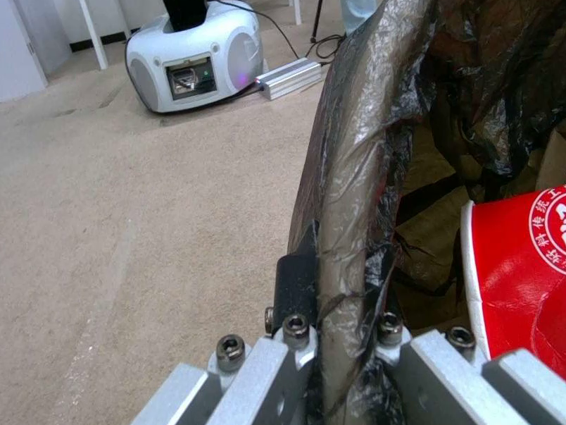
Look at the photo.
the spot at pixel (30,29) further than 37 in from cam yes
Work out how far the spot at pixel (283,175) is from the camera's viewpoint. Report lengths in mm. 887 mm
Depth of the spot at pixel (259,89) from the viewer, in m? 1.292 m
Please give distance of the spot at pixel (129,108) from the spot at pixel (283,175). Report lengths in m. 0.849 m
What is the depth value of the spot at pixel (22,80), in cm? 184.3 cm
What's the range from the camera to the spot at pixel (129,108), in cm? 141.2 cm
